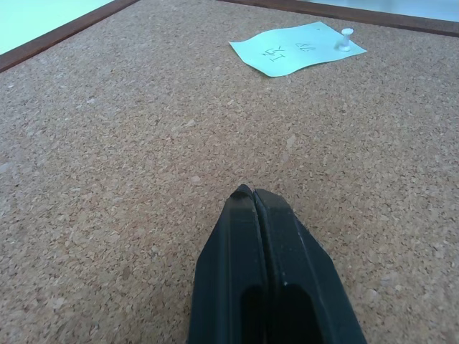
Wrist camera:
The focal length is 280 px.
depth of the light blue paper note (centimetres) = 17.8
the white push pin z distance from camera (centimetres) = 18.0
